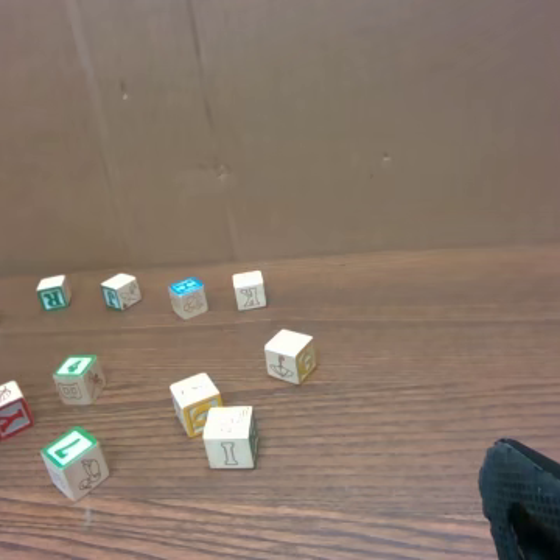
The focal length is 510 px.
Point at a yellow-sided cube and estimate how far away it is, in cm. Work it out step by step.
Location: (195, 391)
Edge pixels: (176, 414), (218, 393)
Apparent size = sqrt((218 - 176)**2 + (414 - 393)**2) = 47 px
Real size ~ 3.4 cm
Depth = focal length * real size / apparent size = 510 * 3.4 / 47 = 36.9 cm
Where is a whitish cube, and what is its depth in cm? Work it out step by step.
Location: (293, 360)
Edge pixels: (266, 357), (316, 357)
Apparent size = 316 - 266 = 50 px
Real size ~ 4.1 cm
Depth = focal length * real size / apparent size = 510 * 4.1 / 50 = 41.8 cm
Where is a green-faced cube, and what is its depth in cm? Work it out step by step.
Location: (78, 378)
Edge pixels: (55, 379), (105, 379)
Apparent size = 105 - 55 = 50 px
Real size ~ 4.1 cm
Depth = focal length * real size / apparent size = 510 * 4.1 / 50 = 41.8 cm
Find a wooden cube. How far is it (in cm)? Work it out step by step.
Location: (75, 461)
Edge pixels: (59, 439), (94, 487)
Apparent size = sqrt((94 - 59)**2 + (487 - 439)**2) = 59 px
Real size ~ 4.0 cm
Depth = focal length * real size / apparent size = 510 * 4.0 / 59 = 34.6 cm
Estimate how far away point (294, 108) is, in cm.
56.5
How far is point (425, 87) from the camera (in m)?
0.53
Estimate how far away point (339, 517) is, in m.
0.29
